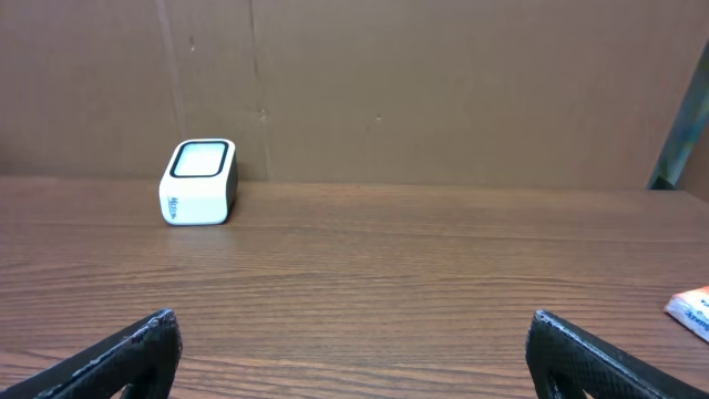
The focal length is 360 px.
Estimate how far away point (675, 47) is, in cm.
51.0
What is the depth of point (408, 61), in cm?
54.2
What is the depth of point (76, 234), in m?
0.477
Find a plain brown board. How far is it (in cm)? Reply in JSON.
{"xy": [483, 92], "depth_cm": 55.3}
